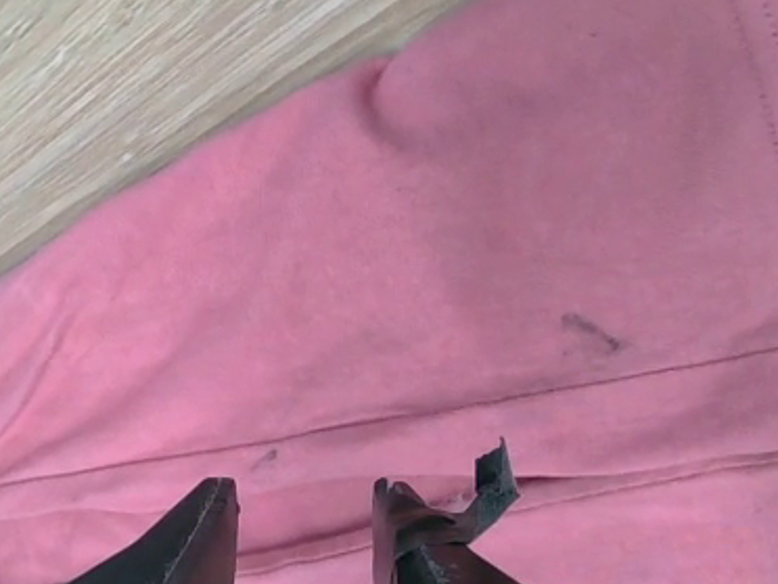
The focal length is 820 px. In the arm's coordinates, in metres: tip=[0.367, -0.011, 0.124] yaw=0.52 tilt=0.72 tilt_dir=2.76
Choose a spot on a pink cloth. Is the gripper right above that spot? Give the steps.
Pink cloth: pixel (628, 227)
Spot straight below the gripper: (484, 350)
Gap right in the picture ~ 0.036 m
Gap up in the picture ~ 0.038 m
Picture right, in the arm's axes = (cos(yaw), sin(yaw)) = (cos(0.52), sin(0.52)) = (0.868, 0.497)
Picture up, in the arm's axes = (-sin(yaw), cos(yaw)) = (-0.497, 0.868)
Move = gap right * picture right + gap up * picture up = 0.036 * (0.868, 0.497) + 0.038 * (-0.497, 0.868) = (0.012, 0.051) m
Goal = tip + move = (0.367, -0.011) + (0.012, 0.051) = (0.379, 0.040) m
Length of the move = sqrt(0.012**2 + 0.051**2) = 0.052 m
Lined up (within 0.02 m)? 0.052 >= 0.02, so no
